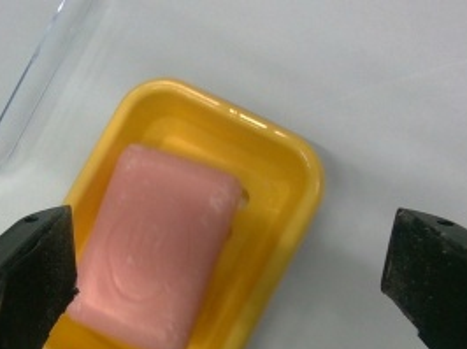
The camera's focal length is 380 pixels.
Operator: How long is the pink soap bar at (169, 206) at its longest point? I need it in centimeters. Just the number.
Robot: 7.4
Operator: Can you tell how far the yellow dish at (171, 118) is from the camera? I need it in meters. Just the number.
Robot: 0.175
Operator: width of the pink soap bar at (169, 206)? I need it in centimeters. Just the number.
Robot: 4.9
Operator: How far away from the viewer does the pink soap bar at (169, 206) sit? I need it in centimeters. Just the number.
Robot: 14.8
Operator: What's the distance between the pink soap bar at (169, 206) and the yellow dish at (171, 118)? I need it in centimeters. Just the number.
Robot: 4.9
